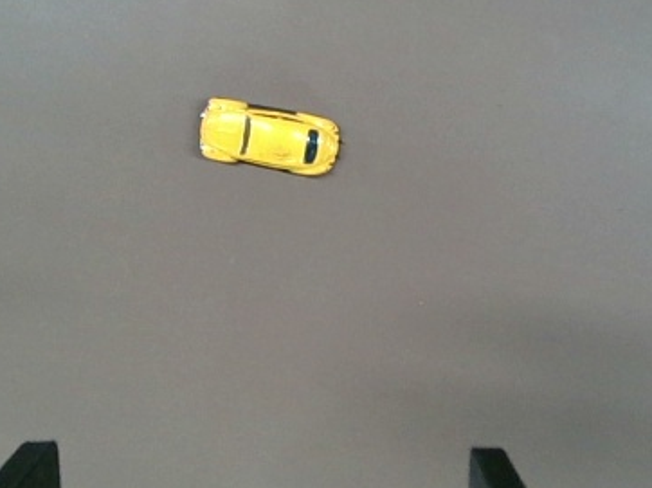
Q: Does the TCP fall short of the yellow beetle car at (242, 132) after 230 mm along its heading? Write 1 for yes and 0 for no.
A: 1
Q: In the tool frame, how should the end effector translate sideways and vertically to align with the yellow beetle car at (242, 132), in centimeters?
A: left 4.1 and up 7.4
